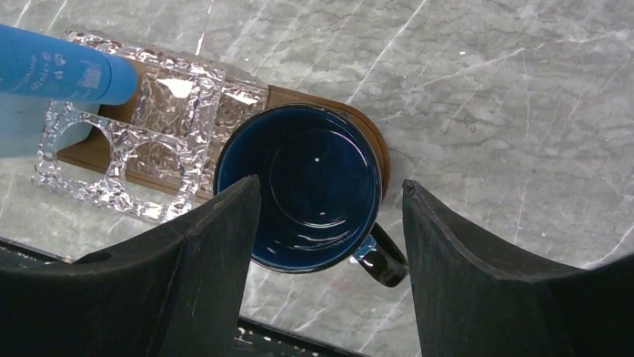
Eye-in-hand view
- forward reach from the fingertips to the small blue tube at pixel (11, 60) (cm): 4.1
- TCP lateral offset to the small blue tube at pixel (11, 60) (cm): left 12.7
